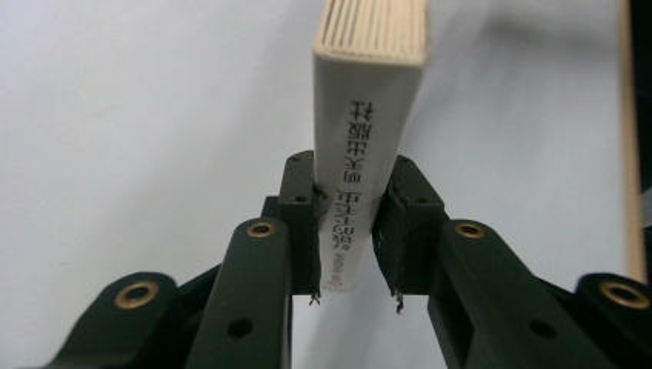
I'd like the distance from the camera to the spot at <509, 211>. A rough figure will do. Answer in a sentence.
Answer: The spot at <509, 211> lies at roughly 7 in from the camera.
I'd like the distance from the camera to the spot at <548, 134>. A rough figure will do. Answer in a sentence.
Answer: The spot at <548, 134> lies at roughly 8 in from the camera.
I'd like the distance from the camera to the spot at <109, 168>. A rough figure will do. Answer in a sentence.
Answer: The spot at <109, 168> lies at roughly 7 in from the camera.
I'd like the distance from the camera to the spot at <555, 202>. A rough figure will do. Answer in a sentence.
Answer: The spot at <555, 202> lies at roughly 7 in from the camera.
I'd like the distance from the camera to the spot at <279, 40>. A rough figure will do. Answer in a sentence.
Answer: The spot at <279, 40> lies at roughly 10 in from the camera.
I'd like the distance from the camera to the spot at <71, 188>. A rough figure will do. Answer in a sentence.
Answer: The spot at <71, 188> lies at roughly 7 in from the camera.
